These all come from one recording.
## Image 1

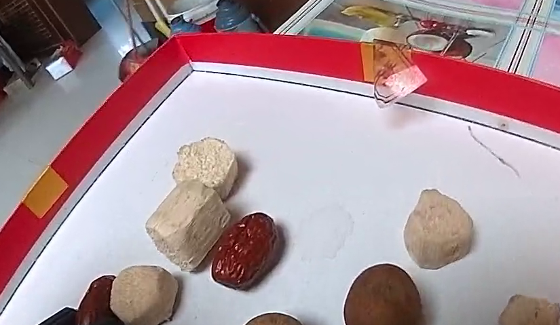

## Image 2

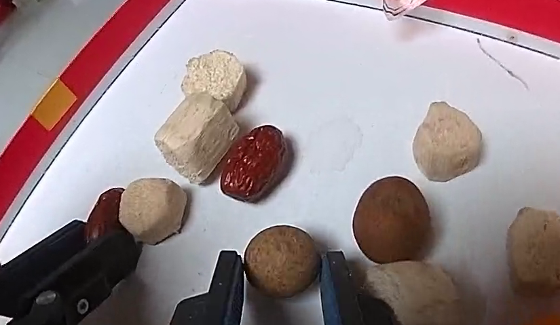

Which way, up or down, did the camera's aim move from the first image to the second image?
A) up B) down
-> B) down
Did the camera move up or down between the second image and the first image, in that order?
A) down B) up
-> B) up
